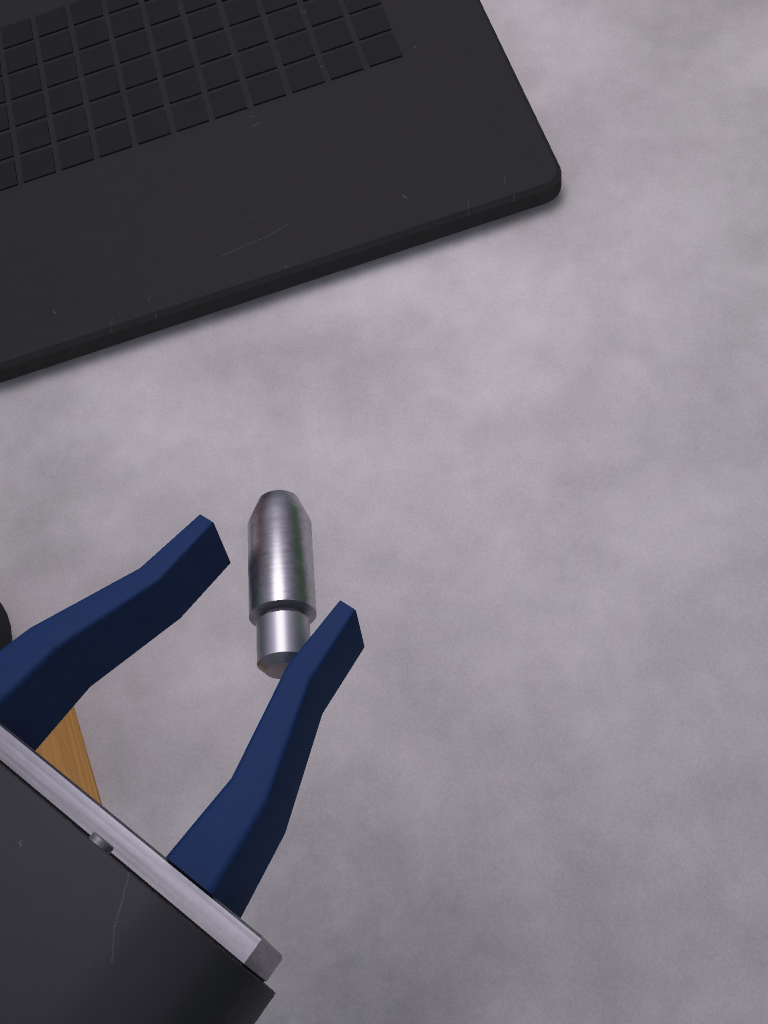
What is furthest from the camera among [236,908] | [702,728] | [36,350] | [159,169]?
[159,169]

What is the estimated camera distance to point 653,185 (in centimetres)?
41.1

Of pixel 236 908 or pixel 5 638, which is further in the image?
pixel 5 638

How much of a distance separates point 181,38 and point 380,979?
0.429 m

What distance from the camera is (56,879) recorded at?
0.558ft

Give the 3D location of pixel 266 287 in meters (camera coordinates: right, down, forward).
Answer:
(-0.050, -0.096, 0.413)

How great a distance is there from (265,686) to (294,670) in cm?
14.8

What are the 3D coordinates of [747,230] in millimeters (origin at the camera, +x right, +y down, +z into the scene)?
(149, -116, 395)

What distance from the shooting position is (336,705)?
13.47 inches

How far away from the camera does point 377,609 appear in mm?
354

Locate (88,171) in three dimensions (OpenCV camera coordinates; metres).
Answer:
(-0.138, -0.159, 0.449)

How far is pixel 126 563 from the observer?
1.239ft

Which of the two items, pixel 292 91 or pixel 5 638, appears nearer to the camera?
pixel 5 638

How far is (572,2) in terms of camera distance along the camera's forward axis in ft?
1.514

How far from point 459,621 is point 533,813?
0.232 ft

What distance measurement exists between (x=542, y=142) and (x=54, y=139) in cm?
23.2

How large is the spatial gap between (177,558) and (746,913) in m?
0.208

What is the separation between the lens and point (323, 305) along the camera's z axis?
413 mm

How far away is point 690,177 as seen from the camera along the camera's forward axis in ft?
1.345

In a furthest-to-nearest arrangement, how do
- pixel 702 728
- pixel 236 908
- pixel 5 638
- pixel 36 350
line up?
1. pixel 36 350
2. pixel 5 638
3. pixel 702 728
4. pixel 236 908

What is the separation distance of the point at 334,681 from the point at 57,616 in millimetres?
64

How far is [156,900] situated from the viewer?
0.167m

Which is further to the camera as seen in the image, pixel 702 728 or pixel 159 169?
pixel 159 169
